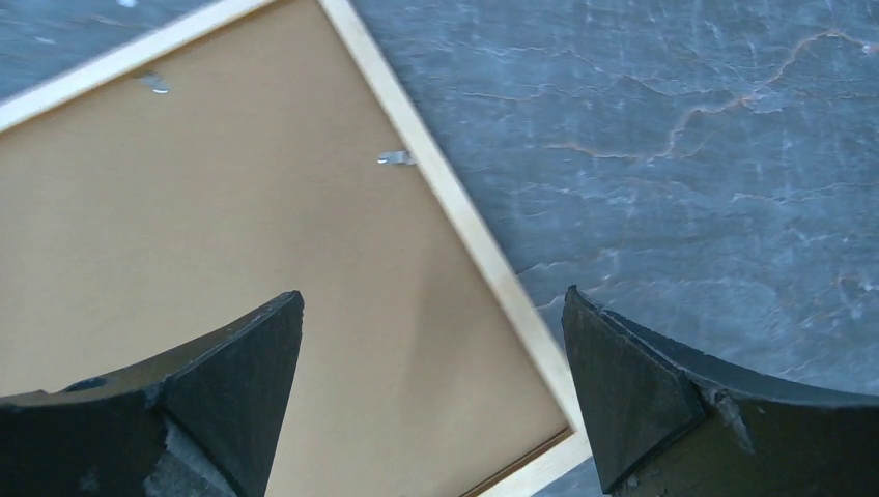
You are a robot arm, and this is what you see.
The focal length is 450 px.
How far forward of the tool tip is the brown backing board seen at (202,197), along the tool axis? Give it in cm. Approx. 11.3 centimetres.
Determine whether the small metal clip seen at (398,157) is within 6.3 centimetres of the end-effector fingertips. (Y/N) N
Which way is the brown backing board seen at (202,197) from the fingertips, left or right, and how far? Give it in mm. Roughly 140 millimetres to the left for the brown backing board seen at (202,197).
